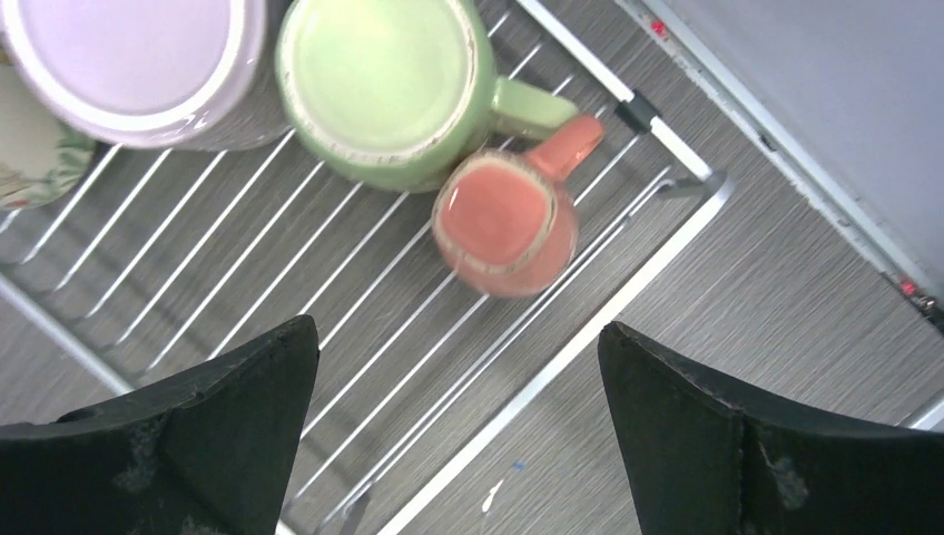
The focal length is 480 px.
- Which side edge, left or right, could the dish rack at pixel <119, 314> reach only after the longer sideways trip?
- right
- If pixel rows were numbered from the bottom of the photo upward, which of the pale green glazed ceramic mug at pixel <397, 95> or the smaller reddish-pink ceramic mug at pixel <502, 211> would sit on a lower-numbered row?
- the smaller reddish-pink ceramic mug
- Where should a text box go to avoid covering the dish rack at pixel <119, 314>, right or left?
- right
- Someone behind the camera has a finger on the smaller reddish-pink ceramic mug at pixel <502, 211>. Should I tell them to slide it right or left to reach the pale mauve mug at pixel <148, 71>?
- left
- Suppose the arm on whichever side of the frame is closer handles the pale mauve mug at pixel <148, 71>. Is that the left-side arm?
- yes
